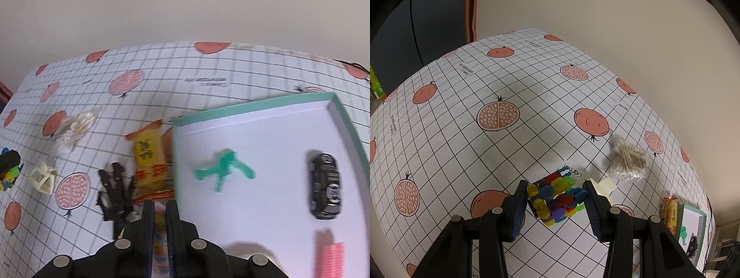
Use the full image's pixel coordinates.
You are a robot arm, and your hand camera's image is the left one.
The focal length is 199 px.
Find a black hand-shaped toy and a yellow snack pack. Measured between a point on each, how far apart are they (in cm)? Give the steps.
Black hand-shaped toy: at (117, 190), depth ~ 23.3 cm
Yellow snack pack: at (151, 164), depth ~ 22.6 cm
Gap in the image plane ~ 5.2 cm
Depth gap = 23.3 - 22.6 = 0.7 cm
Total distance = sqrt(gap in the image plane**2 + depth gap**2) = sqrt(5.2**2 + 0.7**2) = 5.2 cm
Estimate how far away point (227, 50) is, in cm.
30.4
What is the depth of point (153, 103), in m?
0.30
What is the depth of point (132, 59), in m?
0.38
